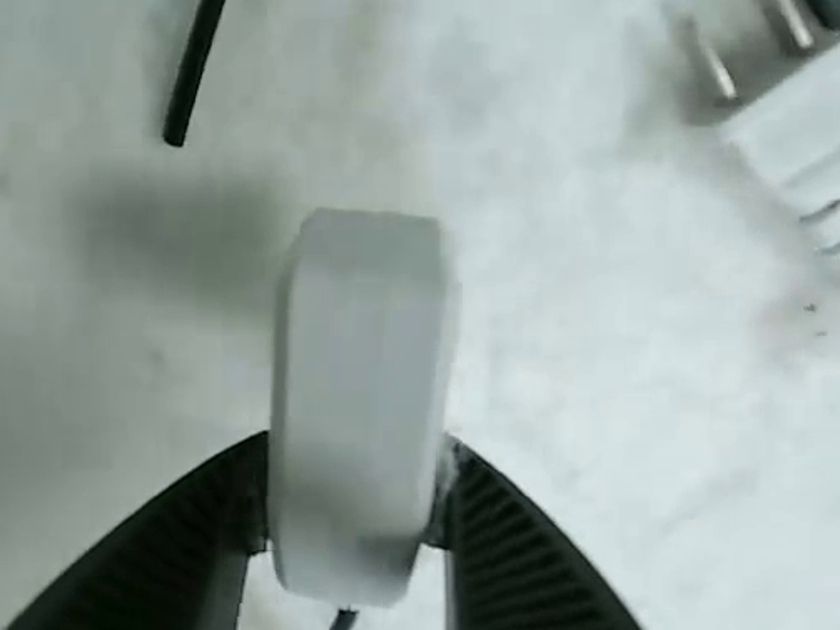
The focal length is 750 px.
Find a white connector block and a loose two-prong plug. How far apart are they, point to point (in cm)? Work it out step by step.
White connector block: pixel (363, 381), depth ≈ 10.0 cm
Loose two-prong plug: pixel (780, 112), depth ≈ 11.5 cm
Gap across the image ≈ 7.6 cm
Depth gap = 11.5 − 10.0 = 1.5 cm
Straight-line distance = √(gap across the image² + depth gap²) = √(7.6² + 1.5²) = 7.7 cm
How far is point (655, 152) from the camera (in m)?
0.129
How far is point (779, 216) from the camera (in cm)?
13.2
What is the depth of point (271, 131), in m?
0.128
